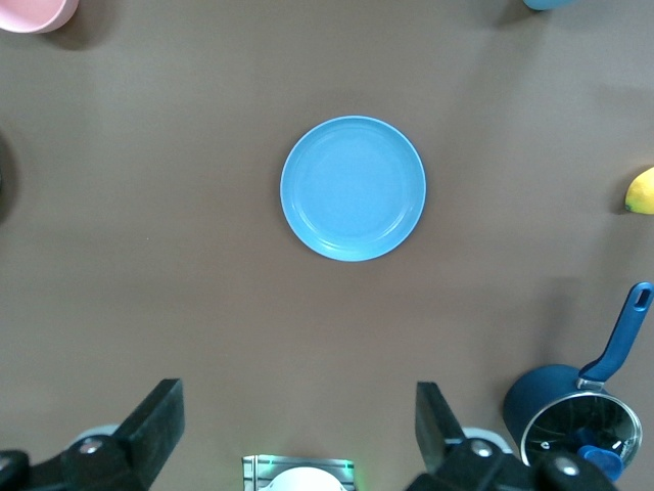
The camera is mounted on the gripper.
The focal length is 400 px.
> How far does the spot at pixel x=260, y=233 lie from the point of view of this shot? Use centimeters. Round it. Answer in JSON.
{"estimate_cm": 58}
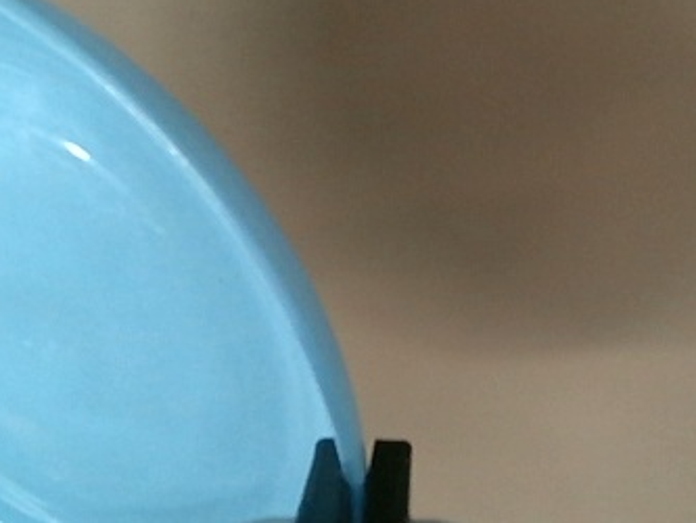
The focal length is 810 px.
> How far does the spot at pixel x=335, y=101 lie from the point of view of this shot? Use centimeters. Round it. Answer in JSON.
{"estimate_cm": 30}
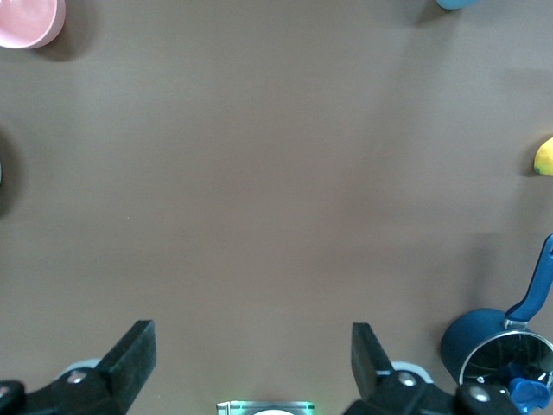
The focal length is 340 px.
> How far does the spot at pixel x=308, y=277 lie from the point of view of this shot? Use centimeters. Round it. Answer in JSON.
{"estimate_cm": 60}
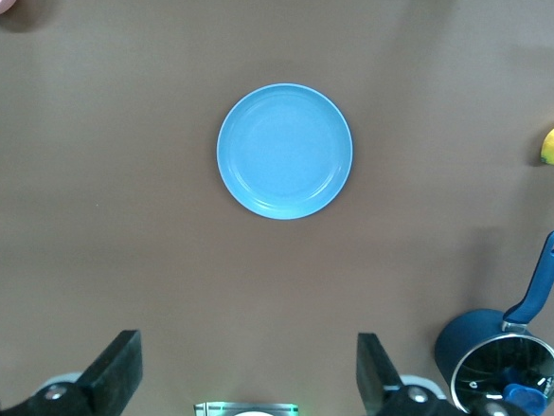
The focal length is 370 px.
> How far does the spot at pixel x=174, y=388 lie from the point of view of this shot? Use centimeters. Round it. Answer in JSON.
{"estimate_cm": 68}
